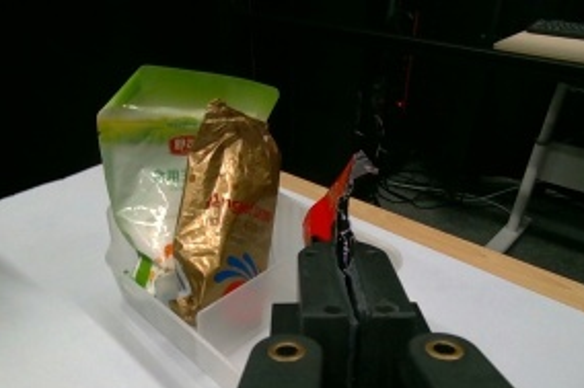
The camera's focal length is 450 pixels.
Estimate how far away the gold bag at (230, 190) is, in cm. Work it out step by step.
True span ≈ 15.5 cm
Endpoints: (212, 301), (244, 113)
Apparent span = √((244 − 212)² + (301 − 113)²) = 191 px
Distance = focal length × true span ÷ apparent span = 450 × 15.5 ÷ 191 = 36.5 cm
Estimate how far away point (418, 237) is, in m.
0.557
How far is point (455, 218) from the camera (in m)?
1.884
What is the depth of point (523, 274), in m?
0.503
